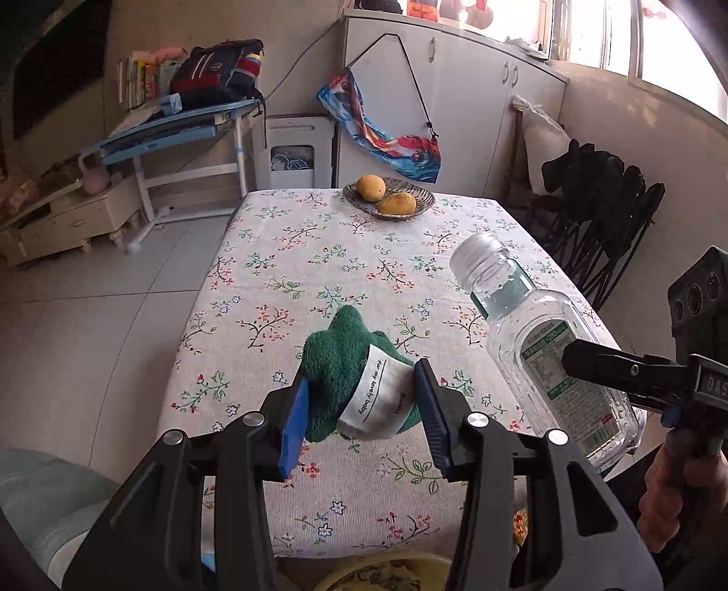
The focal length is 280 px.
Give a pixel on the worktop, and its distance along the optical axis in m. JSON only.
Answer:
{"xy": [282, 254], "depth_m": 0.326}

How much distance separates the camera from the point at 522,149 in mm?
1129

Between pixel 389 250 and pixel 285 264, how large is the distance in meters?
0.13

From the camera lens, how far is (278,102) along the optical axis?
3.549 ft

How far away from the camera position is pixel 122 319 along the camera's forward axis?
729 millimetres

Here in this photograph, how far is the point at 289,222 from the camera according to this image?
1.247 ft

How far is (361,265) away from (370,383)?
0.733 feet

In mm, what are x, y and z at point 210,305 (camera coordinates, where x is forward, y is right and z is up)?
(253, -153, -10)

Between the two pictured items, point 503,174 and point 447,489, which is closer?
point 447,489

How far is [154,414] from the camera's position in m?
0.53

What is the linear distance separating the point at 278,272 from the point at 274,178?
3.406ft

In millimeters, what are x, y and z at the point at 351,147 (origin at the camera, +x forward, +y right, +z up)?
(1103, -49, 644)

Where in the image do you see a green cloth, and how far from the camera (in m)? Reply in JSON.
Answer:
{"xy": [338, 359], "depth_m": 0.113}

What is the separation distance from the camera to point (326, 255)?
0.33 m

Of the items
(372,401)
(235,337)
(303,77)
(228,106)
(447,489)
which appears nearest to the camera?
(372,401)

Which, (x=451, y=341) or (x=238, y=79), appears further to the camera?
(x=238, y=79)

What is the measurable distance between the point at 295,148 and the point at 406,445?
122.4 centimetres

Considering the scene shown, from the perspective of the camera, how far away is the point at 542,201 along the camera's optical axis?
41.54 inches

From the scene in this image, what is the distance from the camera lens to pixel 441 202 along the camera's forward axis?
47.6 centimetres
